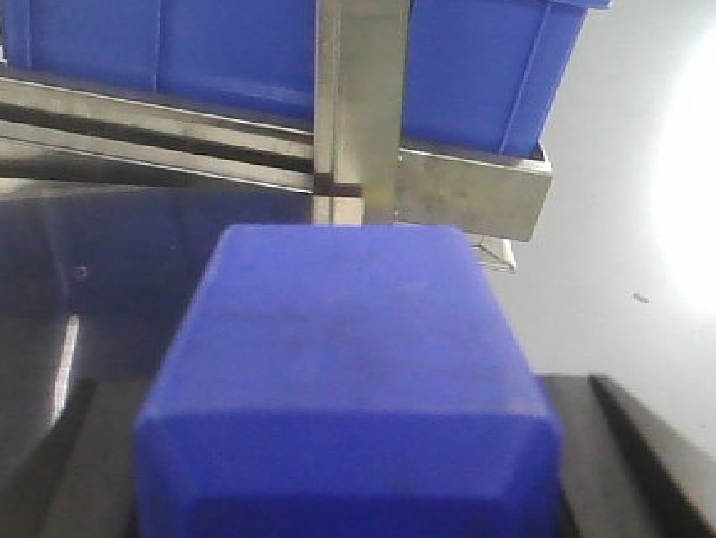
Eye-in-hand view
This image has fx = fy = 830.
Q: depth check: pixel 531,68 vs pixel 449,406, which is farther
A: Pixel 531,68
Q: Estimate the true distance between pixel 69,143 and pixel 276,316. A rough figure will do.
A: 22 in
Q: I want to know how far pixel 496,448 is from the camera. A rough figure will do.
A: 3 in
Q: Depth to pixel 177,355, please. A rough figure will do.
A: 4 in
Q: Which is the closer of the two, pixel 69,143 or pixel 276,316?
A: Pixel 276,316
